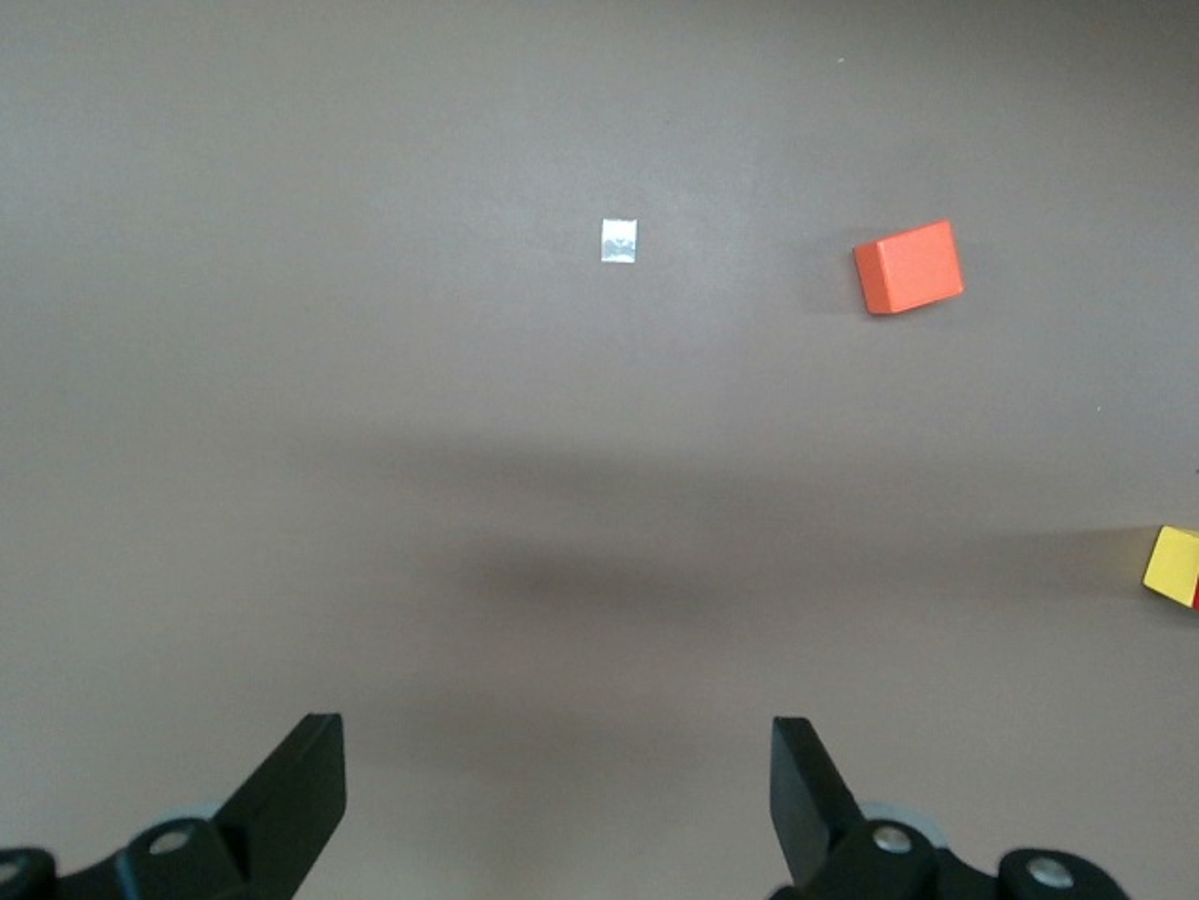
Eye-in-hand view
Query: How wide do my fingers need to spread to hold the orange block at x=909, y=270?
Result: 6.1 cm
Query: Compute the depth of the orange block at x=909, y=270 in camera coordinates.
Result: 47.0 cm
Query: Find the distance between the yellow block at x=1171, y=572 and the camera.
Result: 53.6 cm
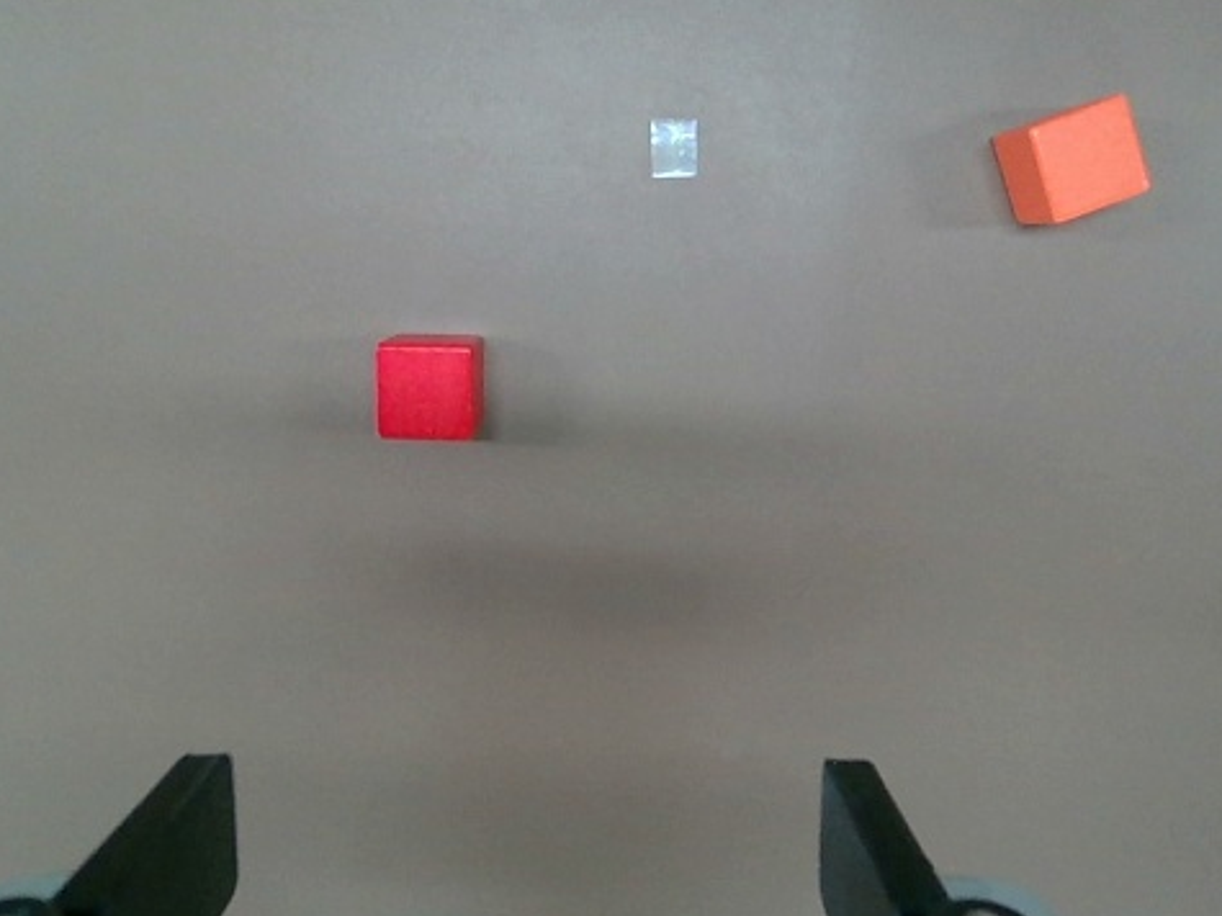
Query: How wide do my fingers need to spread to hold the red block at x=428, y=374?
Result: 5.3 cm
Query: Compute the depth of the orange block at x=1068, y=163 in camera coordinates.
Result: 47.6 cm
Query: Find the distance between the red block at x=428, y=374 and the camera.
Result: 50.1 cm
